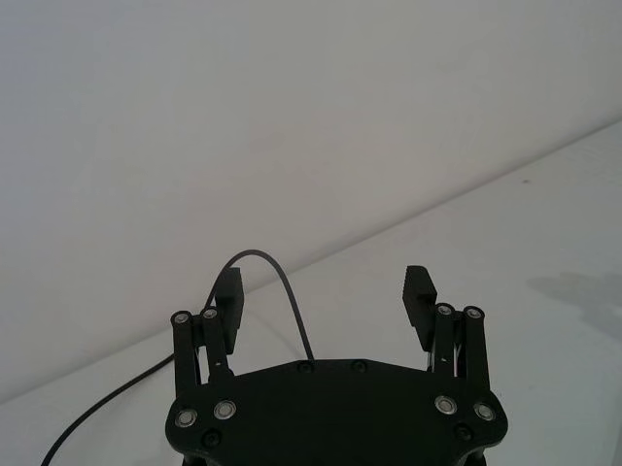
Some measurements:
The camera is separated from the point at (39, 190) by 12.0 in.
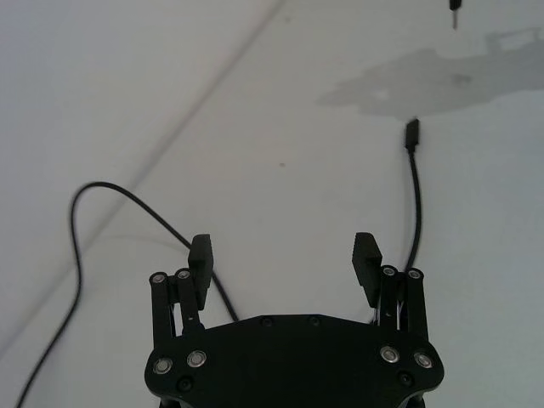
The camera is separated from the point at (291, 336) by 4.1 in.
